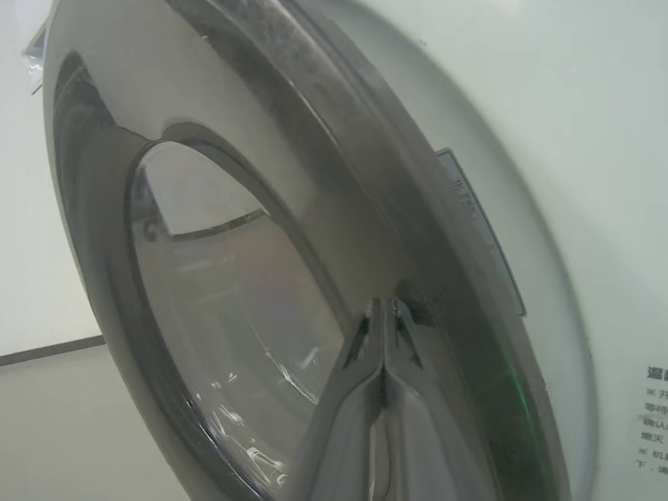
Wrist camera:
The spot at (35, 269) is at a depth of one hundred fifty-three centimetres.
The camera's distance to the spot at (5, 291) is greater than its distance to the spot at (29, 430) by forty-five centimetres.
Between the spot at (18, 235) and the spot at (113, 389), the one lying at greater depth is the spot at (18, 235).
The camera depth at the spot at (53, 455) is ninety-six centimetres.
Looking through the camera, the spot at (153, 484) is about eighty centimetres away.
